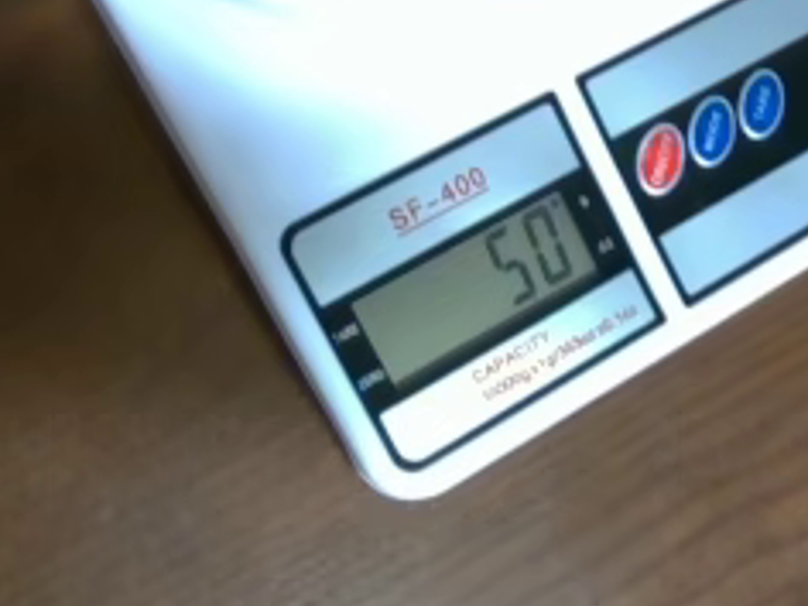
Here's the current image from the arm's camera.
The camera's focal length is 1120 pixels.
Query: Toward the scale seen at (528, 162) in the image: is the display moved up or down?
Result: up
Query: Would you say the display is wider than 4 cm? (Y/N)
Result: N
